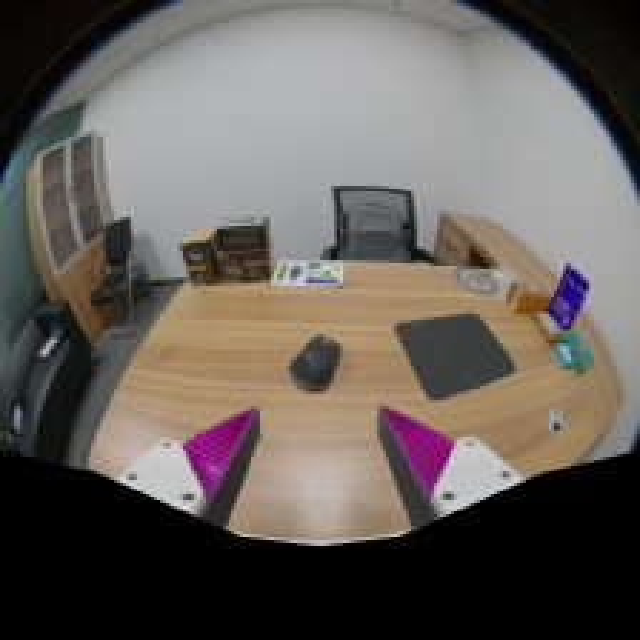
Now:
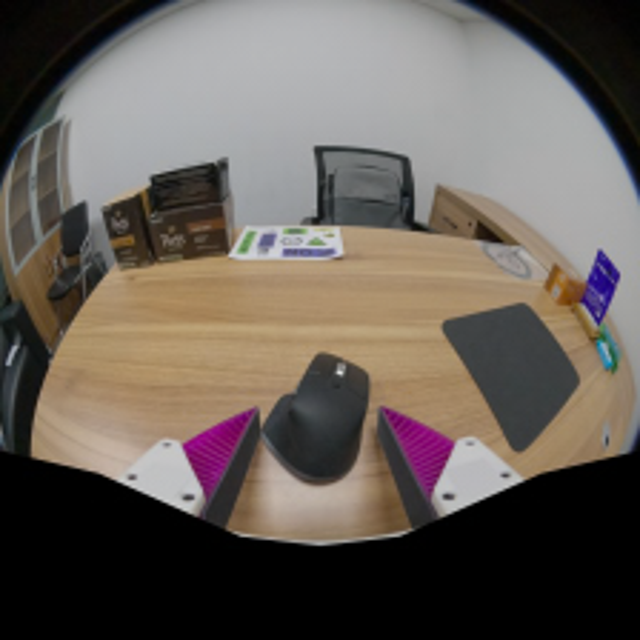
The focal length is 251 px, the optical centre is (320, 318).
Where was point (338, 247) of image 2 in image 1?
[340, 277]
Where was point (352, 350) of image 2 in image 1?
[338, 336]
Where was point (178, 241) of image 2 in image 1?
[238, 271]
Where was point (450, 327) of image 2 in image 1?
[400, 328]
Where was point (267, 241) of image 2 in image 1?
[295, 272]
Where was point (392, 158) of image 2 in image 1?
[398, 194]
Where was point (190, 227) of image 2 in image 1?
[245, 262]
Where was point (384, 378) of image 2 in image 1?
[351, 350]
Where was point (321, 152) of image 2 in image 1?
[338, 192]
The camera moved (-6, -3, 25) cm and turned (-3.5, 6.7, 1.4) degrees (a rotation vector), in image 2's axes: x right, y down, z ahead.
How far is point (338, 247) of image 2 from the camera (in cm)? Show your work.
Match in image 1: (340, 277)
Lens distortion: small
Corrected for the turn = (340, 277) rotated by (3.5, -6.7, -1.4) degrees = (309, 261)
Parallax in x = 309 - 338 = -29 px
Pixels from centre = 309 - 320 = -11 px
Depth = (focal length * move right - pixels from centre * move ahead) / parallax = (251 * (-6) - (-11) * 25) / (-29) = (-1506 - (-275)) / (-29) = -1231 / (-29) = 42.4 cm
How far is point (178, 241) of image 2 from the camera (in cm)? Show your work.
Match in image 1: (238, 271)
Lens distortion: too large to triangulate
Depth by eye: about 37.2 cm
